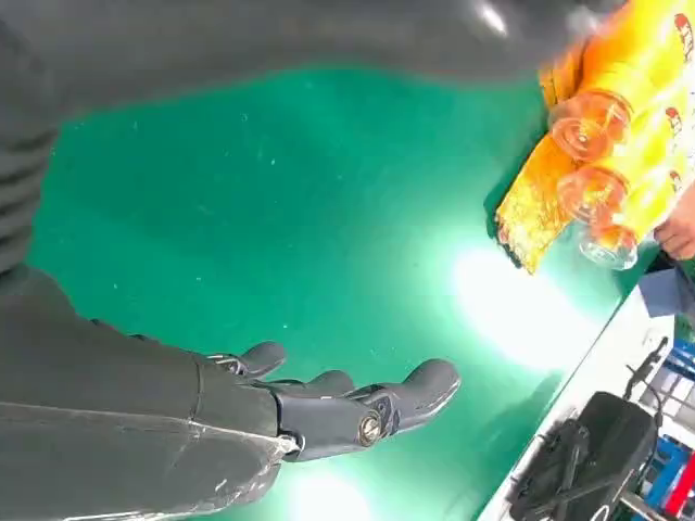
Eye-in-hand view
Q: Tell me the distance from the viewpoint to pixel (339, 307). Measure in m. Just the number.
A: 0.342
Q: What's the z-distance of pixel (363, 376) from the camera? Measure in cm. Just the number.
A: 39.3
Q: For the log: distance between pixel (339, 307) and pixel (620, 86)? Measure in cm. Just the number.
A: 27.8
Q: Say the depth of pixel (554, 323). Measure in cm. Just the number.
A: 63.2
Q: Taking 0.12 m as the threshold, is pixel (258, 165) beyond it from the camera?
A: yep
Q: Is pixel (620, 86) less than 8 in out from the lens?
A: nope
